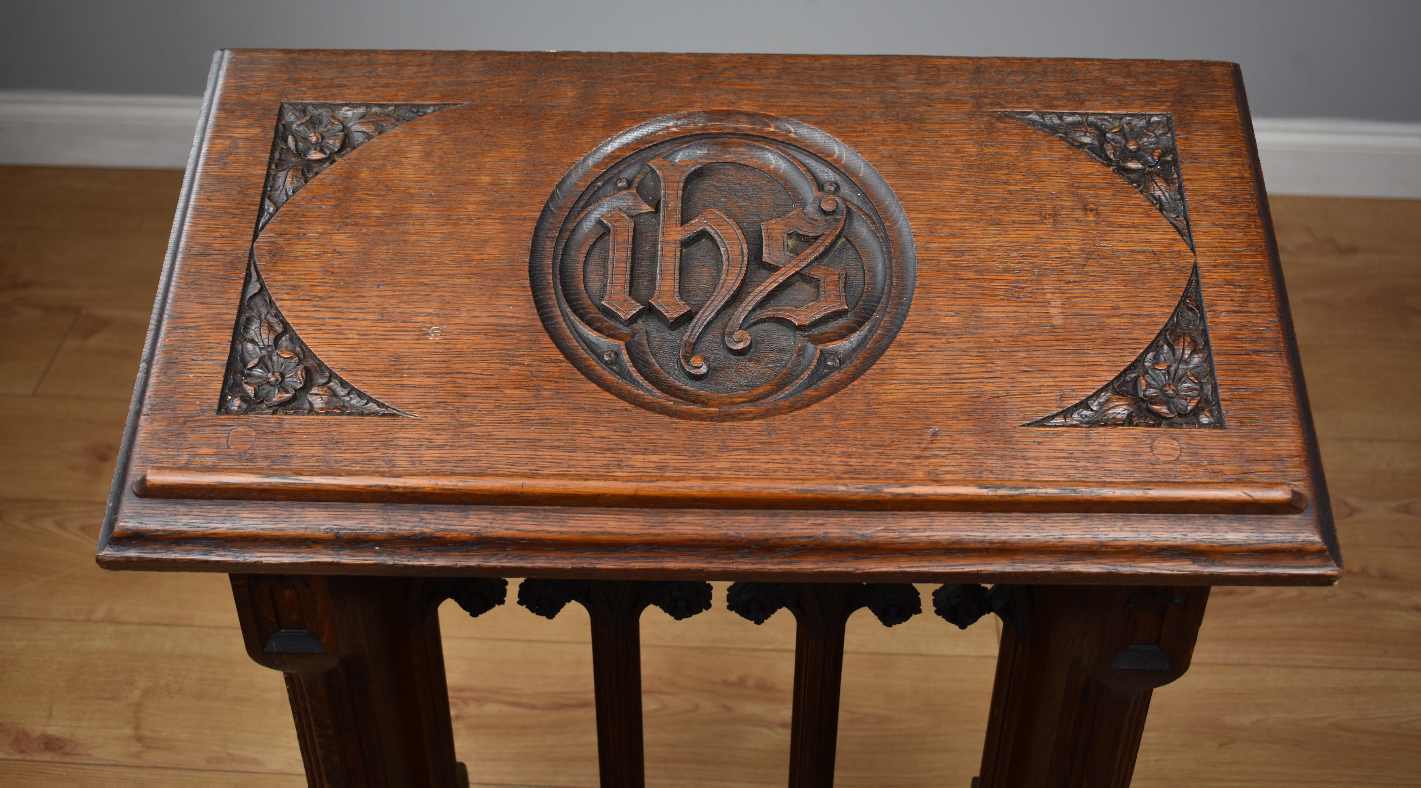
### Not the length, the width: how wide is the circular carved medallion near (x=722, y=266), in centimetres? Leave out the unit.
19.6

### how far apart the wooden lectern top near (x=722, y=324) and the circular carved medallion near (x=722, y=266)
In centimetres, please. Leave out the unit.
3.5

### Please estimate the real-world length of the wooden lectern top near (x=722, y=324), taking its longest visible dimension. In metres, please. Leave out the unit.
0.558

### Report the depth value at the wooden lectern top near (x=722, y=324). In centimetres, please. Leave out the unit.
103.1

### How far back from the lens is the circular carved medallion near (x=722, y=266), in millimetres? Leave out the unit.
1048

